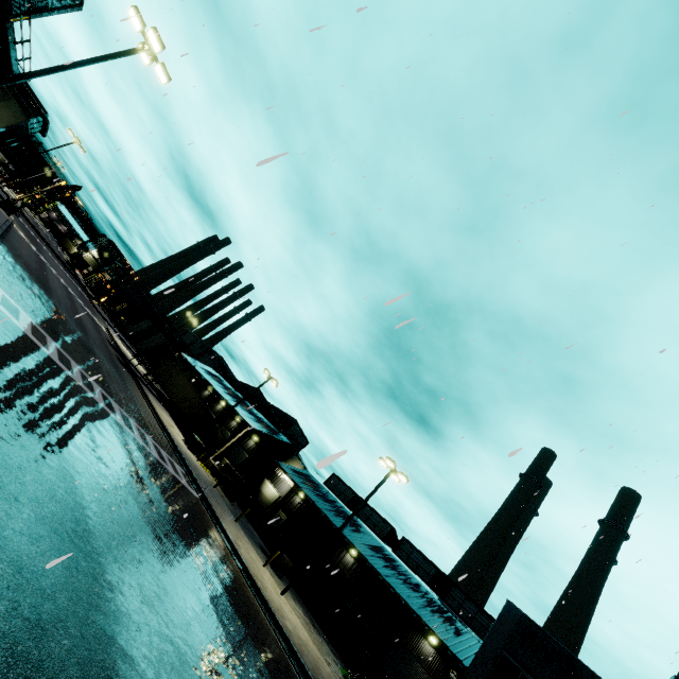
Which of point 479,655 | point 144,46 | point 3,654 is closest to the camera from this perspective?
point 3,654

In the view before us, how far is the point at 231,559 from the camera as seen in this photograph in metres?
16.1

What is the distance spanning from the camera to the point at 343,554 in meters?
34.2

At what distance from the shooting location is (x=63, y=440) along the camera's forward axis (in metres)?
8.80

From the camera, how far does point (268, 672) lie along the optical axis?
10141 mm

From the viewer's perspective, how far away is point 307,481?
3838 cm

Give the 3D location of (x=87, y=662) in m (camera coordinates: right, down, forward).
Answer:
(-3.38, 4.33, 4.55)

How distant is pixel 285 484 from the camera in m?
40.8

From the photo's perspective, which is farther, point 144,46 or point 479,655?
point 479,655

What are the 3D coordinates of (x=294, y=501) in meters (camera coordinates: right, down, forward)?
(-5.35, 19.21, 40.31)

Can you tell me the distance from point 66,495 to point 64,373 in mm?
8198

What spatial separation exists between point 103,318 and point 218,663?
61.2 meters

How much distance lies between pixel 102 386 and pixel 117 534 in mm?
12540

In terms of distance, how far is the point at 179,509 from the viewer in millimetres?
14180

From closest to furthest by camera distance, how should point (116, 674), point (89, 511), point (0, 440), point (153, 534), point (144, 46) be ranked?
point (116, 674), point (0, 440), point (89, 511), point (153, 534), point (144, 46)

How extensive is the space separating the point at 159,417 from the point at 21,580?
25362 millimetres

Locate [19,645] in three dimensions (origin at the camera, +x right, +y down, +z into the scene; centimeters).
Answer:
(-366, 350, 388)

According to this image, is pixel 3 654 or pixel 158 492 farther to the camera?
pixel 158 492

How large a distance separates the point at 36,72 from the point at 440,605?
40727 mm

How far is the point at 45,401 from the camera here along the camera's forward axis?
9578 millimetres

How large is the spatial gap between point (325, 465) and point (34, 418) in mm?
10372

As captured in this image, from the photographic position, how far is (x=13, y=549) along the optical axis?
4797 mm

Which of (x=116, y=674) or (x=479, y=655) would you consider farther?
(x=479, y=655)
